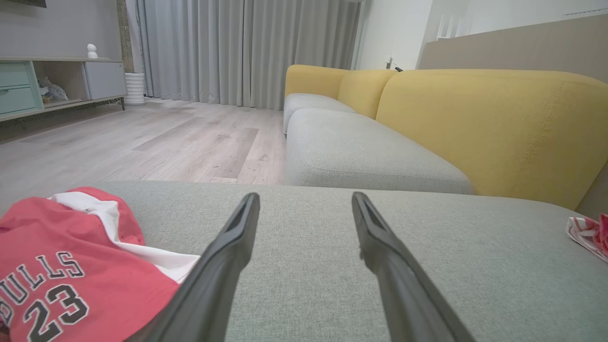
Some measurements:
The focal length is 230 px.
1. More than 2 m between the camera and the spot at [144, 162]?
No.
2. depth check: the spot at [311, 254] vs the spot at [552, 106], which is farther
The spot at [552, 106].
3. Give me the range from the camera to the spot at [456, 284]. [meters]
~0.239 m.
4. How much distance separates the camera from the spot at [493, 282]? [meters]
~0.246 m.
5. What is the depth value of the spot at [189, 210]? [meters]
~0.321 m.
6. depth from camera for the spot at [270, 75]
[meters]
~3.363 m.
